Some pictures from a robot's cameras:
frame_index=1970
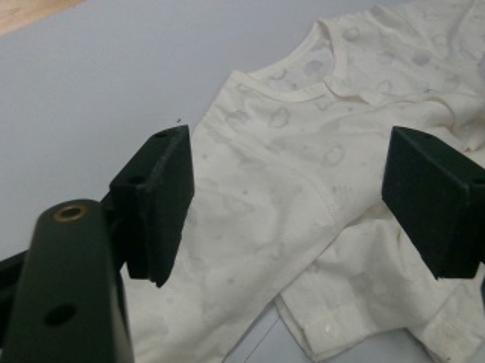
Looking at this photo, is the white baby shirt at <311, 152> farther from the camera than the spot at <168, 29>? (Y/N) N
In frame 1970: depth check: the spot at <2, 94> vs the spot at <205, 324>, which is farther spot at <2, 94>
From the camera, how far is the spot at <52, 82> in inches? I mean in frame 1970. 10
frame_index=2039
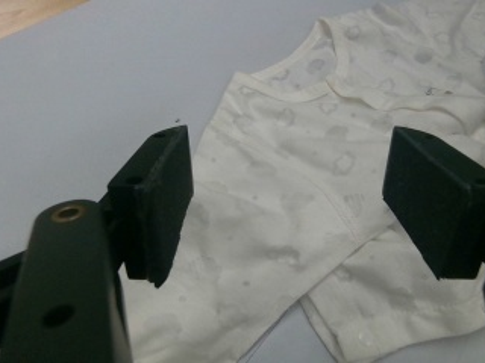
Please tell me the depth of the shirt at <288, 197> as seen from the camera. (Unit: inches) 9
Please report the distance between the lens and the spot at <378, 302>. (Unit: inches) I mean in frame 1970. 8
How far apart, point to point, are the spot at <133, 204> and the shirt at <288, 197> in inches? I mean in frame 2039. 6
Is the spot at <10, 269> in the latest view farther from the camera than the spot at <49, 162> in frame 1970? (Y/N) N
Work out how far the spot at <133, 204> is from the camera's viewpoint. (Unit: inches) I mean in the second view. 3
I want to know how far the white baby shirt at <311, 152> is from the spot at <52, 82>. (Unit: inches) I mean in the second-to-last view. 8
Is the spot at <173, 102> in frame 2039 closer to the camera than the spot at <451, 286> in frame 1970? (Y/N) N
